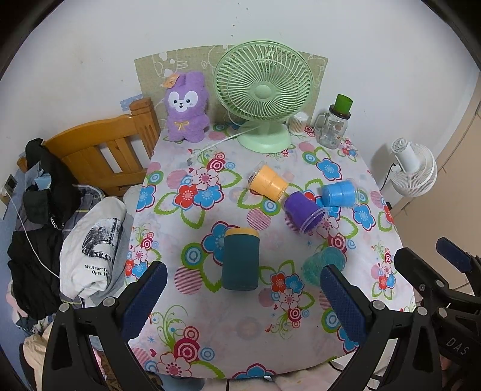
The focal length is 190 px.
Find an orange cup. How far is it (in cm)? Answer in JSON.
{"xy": [266, 182], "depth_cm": 39.5}
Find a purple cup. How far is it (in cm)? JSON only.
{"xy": [303, 210], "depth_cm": 35.6}
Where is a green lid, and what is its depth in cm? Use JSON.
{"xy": [343, 103], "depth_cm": 42.0}
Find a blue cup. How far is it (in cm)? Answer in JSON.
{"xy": [341, 193], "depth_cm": 38.9}
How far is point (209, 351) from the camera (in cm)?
26.2
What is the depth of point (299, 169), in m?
0.495
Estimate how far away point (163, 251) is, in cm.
36.1
